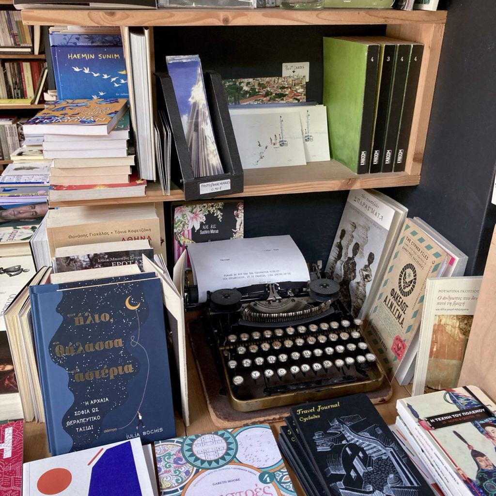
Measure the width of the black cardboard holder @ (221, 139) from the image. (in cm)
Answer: around 9.4 centimetres
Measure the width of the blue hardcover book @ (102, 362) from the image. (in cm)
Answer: around 17.5 centimetres
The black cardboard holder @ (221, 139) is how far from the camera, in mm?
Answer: around 1138 millimetres
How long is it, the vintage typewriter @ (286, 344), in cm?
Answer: around 31.3 centimetres
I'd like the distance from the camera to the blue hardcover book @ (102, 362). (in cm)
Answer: around 103.6 centimetres
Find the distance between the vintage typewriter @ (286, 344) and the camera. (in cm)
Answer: around 116.6 centimetres
